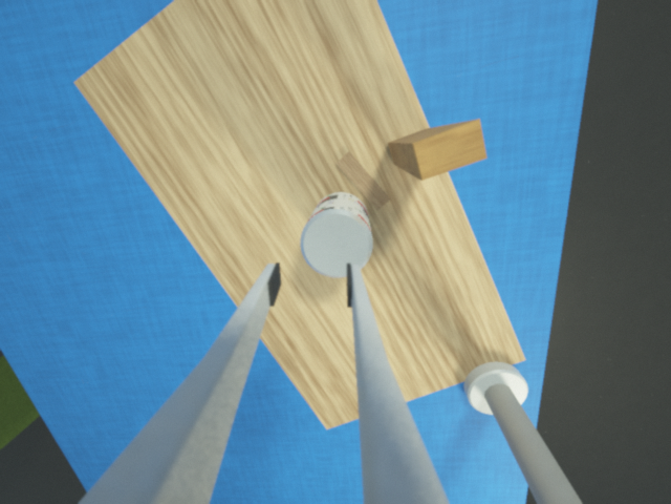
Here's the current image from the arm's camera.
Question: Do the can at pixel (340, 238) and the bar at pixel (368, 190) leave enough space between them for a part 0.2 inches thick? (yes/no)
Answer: yes

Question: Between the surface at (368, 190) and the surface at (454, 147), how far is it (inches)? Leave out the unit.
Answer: 7.1

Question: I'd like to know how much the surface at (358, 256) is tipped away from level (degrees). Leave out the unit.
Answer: 0

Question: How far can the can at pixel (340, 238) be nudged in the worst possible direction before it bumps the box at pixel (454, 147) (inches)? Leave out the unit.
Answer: 2.4

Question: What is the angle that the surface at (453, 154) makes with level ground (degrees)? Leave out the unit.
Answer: 0

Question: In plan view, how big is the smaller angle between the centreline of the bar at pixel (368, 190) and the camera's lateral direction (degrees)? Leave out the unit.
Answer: 47

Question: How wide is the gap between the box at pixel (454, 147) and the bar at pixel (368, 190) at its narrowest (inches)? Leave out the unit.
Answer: 1.2

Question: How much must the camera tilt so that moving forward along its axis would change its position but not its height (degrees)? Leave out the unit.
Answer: 69

